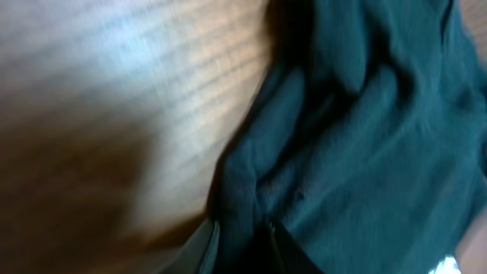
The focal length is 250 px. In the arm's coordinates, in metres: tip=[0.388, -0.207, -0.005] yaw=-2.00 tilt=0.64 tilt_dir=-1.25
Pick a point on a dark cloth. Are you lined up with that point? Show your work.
Dark cloth: pixel (352, 163)
Where the gripper would land, going straight down: (241, 225)
Offset right in the picture ~ 0.070 m
Offset up in the picture ~ 0.019 m
Picture right, in the arm's axes = (cos(yaw), sin(yaw)) = (cos(-2.00), sin(-2.00)) = (-0.416, -0.909)
Picture up, in the arm's axes = (-sin(yaw), cos(yaw)) = (0.909, -0.416)
Move = offset right * picture right + offset up * picture up = 0.070 * (-0.416, -0.909) + 0.019 * (0.909, -0.416) = (-0.012, -0.072) m
Target = tip + move = (0.388, -0.207) + (-0.012, -0.072) = (0.376, -0.279) m
Length of the move = sqrt((-0.012)**2 + (-0.072)**2) = 0.073 m
Lined up (within 0.02 m)? 0.073 >= 0.02, so no
